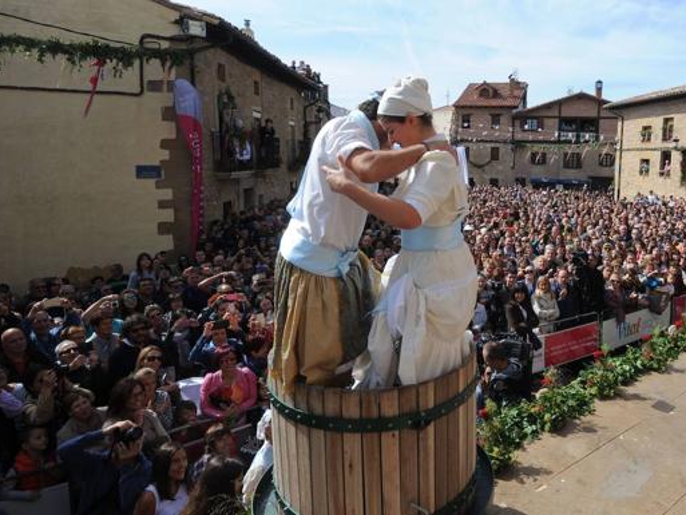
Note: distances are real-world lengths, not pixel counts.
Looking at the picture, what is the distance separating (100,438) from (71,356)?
1.68 m

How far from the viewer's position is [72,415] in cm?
448

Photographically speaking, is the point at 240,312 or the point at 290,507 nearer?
the point at 290,507

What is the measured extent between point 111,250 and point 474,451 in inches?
448

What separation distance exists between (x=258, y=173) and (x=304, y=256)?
53.5ft

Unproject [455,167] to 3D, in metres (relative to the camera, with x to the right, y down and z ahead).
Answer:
(0.50, -0.40, 2.69)

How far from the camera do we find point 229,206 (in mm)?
16846

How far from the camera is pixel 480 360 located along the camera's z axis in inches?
277

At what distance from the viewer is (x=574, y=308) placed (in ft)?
30.1

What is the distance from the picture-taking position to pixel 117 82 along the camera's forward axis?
41.3 ft

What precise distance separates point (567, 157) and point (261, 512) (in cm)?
5335

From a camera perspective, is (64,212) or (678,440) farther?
(64,212)

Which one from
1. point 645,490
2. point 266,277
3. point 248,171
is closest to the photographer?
point 645,490

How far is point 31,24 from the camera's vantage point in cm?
1214

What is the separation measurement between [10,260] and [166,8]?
5963mm

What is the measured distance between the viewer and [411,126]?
269 cm

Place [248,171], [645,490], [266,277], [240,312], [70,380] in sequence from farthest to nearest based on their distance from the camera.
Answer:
[248,171]
[266,277]
[240,312]
[70,380]
[645,490]

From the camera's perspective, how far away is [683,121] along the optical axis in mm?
32477

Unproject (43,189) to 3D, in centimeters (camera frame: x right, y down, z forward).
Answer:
(-593, -135, 1242)

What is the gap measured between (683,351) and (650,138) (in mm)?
33105

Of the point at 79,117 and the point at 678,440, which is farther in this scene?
the point at 79,117

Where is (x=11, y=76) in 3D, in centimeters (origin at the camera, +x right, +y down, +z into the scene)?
(-635, -346, 1203)

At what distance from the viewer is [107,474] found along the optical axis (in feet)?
13.1
